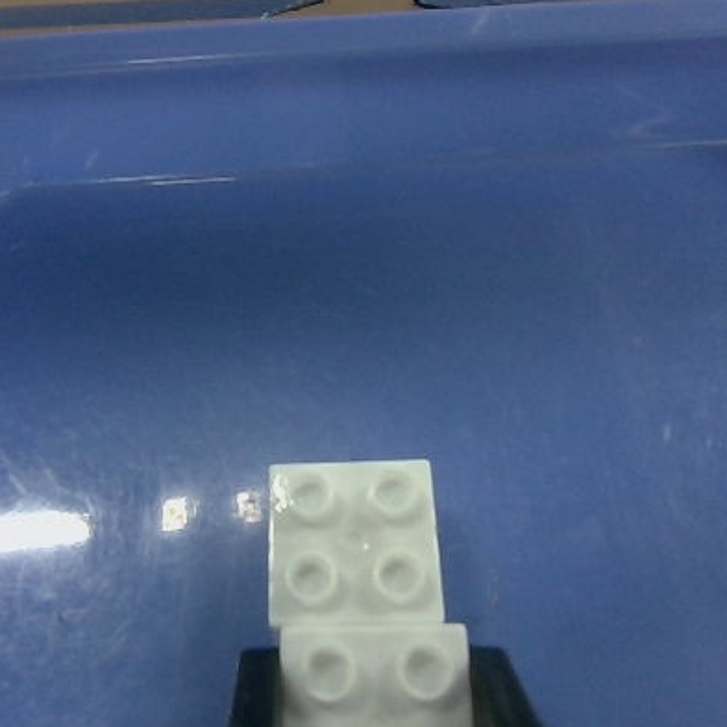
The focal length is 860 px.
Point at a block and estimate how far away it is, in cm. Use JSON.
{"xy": [352, 526], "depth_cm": 16.1}
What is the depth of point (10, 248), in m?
0.221
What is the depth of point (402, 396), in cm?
19.9
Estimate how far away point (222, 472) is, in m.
0.191
